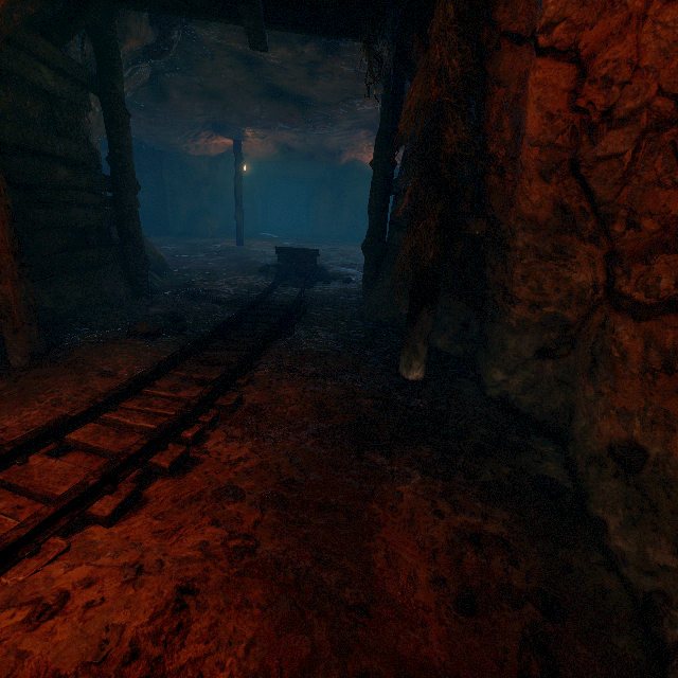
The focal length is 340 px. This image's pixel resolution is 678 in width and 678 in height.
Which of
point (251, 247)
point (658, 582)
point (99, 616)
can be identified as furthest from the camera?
point (251, 247)

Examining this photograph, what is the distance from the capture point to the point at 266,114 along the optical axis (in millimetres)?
11000

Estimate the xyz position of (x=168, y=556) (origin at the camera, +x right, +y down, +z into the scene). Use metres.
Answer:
(-0.83, 1.06, 1.65)

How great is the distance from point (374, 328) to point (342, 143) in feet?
50.2

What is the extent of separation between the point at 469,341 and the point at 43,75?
231 inches

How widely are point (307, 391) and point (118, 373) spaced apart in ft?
6.23

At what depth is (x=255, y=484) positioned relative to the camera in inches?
90.7

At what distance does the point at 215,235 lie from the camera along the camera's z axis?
21.5 metres

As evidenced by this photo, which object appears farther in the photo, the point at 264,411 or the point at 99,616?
the point at 264,411

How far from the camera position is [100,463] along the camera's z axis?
2.42 metres

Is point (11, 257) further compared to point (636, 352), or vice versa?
point (11, 257)

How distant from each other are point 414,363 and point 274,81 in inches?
363

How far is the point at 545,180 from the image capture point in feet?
8.12

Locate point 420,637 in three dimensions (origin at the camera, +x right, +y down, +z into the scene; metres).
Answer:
(0.36, 1.32, 1.50)

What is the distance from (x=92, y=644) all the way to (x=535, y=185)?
11.6 ft

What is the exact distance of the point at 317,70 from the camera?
26.8 feet

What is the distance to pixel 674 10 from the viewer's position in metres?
1.65

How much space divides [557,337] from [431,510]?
1830 millimetres

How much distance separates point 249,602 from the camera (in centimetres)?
146

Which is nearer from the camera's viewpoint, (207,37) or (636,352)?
(636,352)

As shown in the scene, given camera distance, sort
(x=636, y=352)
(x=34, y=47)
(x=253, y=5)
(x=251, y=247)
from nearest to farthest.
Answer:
1. (x=636, y=352)
2. (x=34, y=47)
3. (x=253, y=5)
4. (x=251, y=247)

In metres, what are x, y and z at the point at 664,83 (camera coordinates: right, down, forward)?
(1.68, -1.32, 1.75)

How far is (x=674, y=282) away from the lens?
1809 millimetres
